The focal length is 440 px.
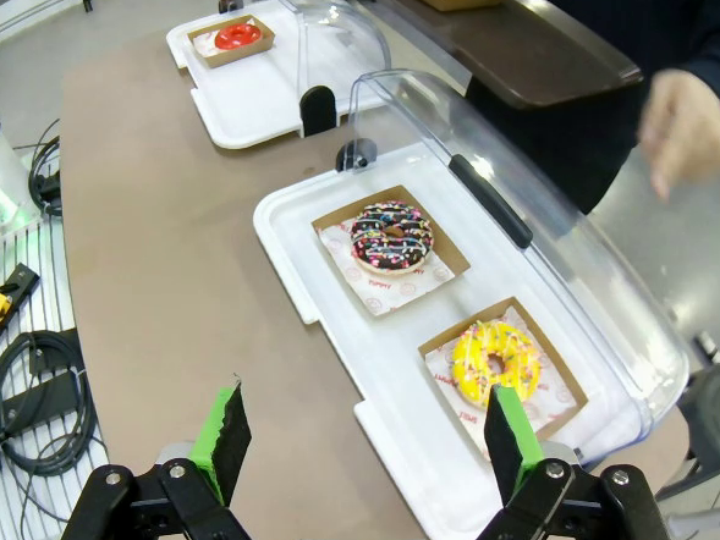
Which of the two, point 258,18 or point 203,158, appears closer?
point 203,158

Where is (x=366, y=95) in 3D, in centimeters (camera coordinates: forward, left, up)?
(44.4, -0.7, 18.4)

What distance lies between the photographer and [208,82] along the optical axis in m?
0.699

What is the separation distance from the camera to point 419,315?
478 millimetres

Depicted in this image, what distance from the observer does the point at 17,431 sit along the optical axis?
49.0 cm

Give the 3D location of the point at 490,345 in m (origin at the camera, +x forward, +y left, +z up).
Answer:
(0.426, -0.131, -0.075)

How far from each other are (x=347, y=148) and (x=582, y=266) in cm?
31.9

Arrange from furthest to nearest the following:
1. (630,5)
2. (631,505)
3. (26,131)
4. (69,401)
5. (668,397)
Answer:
(26,131), (69,401), (630,5), (668,397), (631,505)

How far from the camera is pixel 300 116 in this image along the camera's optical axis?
643 mm

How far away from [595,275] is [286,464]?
323 mm

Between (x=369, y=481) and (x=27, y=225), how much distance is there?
0.788m

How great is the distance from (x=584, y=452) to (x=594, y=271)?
202 mm

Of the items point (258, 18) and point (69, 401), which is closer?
point (69, 401)

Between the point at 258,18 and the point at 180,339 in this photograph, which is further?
the point at 258,18

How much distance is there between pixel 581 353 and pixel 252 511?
39.5cm

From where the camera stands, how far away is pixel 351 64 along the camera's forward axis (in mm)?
589

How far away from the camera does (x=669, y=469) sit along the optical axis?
0.391 meters

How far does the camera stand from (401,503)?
1.242 feet

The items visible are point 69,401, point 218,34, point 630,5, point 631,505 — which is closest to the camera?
point 631,505

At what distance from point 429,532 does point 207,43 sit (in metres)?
0.886

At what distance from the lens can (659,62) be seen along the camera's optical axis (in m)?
0.417

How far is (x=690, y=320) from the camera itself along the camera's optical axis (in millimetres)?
1533

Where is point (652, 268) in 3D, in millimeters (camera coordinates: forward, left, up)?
(1651, -1284, 11)
